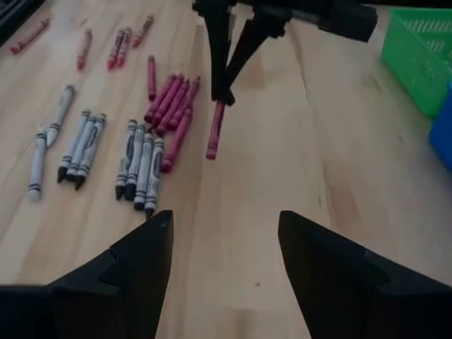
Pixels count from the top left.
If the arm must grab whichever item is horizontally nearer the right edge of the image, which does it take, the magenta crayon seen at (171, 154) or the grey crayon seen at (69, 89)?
the magenta crayon

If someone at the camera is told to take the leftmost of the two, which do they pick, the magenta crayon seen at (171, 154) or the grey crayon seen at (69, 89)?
the grey crayon

